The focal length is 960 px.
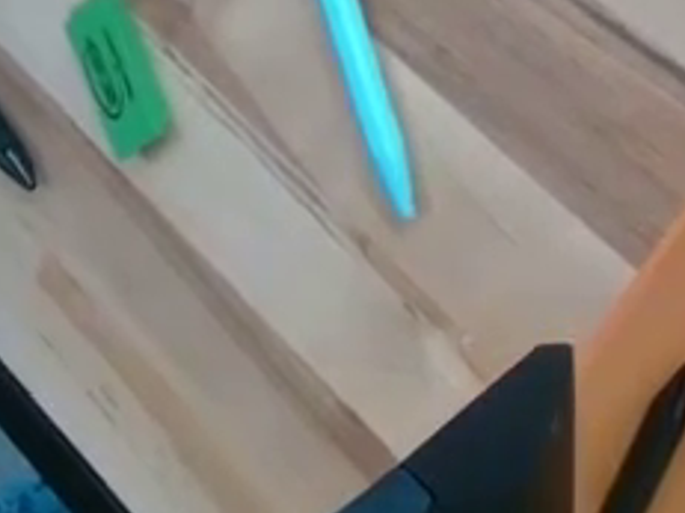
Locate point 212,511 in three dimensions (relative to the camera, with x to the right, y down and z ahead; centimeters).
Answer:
(-3.7, 7.8, 31.8)

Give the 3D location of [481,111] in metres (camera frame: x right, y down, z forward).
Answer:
(0.034, -0.035, 0.232)

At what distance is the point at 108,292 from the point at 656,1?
0.20 metres

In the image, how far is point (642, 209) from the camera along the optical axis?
0.21 m

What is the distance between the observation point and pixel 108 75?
12.08 inches

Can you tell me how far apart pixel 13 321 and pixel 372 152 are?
167mm

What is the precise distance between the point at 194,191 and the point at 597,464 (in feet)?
0.47

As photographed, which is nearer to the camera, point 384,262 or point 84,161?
point 384,262

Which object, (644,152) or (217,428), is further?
(217,428)

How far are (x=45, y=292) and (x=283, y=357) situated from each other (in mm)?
100

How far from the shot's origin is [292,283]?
28.0 centimetres

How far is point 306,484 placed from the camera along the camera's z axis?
0.954 ft

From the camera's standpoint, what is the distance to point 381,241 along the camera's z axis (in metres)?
0.26

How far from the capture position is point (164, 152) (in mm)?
303

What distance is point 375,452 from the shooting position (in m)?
0.27

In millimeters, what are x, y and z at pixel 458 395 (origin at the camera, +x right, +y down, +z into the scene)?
(30, 36, 251)

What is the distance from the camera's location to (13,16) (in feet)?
1.10

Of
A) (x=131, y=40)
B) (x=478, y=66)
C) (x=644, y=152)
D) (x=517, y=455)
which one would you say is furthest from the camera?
(x=131, y=40)

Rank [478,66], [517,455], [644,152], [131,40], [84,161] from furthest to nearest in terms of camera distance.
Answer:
1. [84,161]
2. [131,40]
3. [478,66]
4. [644,152]
5. [517,455]

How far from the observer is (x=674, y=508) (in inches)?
8.54

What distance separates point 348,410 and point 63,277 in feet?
0.38

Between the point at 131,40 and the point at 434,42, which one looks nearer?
the point at 434,42

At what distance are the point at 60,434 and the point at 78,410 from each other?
0.01m
